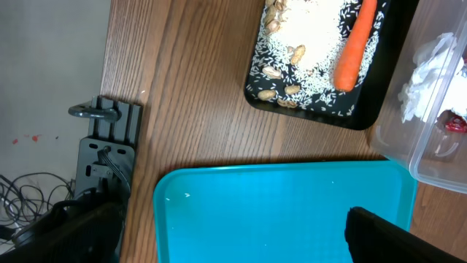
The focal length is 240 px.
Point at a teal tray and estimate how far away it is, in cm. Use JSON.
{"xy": [255, 214], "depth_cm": 37.8}
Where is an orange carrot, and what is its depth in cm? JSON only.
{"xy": [346, 73], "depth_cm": 31.1}
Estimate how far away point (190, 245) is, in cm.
37.9
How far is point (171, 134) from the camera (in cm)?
33.6
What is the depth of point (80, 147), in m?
0.303
